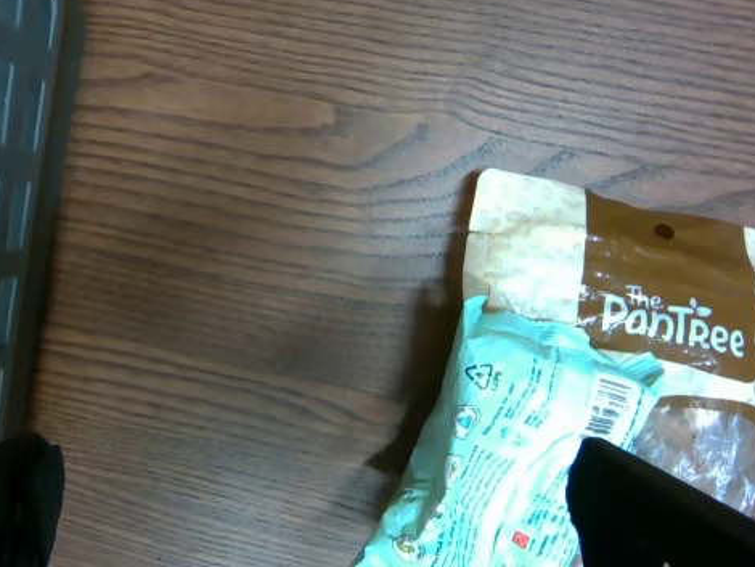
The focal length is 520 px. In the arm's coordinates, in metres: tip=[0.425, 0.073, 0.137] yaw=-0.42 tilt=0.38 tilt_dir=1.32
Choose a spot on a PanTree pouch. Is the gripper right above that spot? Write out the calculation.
PanTree pouch: pixel (681, 286)
Where the gripper would land: (323, 327)
Gap right in the image ≈ 0.136 m
Gap up in the image ≈ 0.024 m
Image right, in the arm's axes = (cos(yaw), sin(yaw)) = (cos(-0.42), sin(-0.42)) = (0.913, -0.408)
Image up, in the arm's axes = (-sin(yaw), cos(yaw)) = (0.408, 0.913)
Move = gap right × image right + gap up × image up = 0.136 × (0.913, -0.408) + 0.024 × (0.408, 0.913) = (0.134, -0.034) m
New position = tip + move = (0.425, 0.073) + (0.134, -0.034) = (0.559, 0.039) m
Distance to move = √(0.134² + (-0.034)²) = 0.138 m
Lined up (within 0.02 m)? 0.138 ≥ 0.02, so no
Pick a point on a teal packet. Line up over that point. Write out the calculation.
Teal packet: pixel (535, 392)
Where the gripper would land: (323, 327)
Gap right in the image ≈ 0.076 m
Gap up in the image ≈ -0.012 m
Image right, in the arm's axes = (cos(yaw), sin(yaw)) = (cos(-0.42), sin(-0.42)) = (0.913, -0.408)
Image up, in the arm's axes = (-sin(yaw), cos(yaw)) = (0.408, 0.913)
Move = gap right × image right + gap up × image up = 0.076 × (0.913, -0.408) + (-0.012) × (0.408, 0.913) = (0.064, -0.042) m
New position = tip + move = (0.425, 0.073) + (0.064, -0.042) = (0.489, 0.031) m
Distance to move = √(0.064² + (-0.042)²) = 0.077 m
Lined up before the move (within 0.02 m)? 0.077 ≥ 0.02, so no
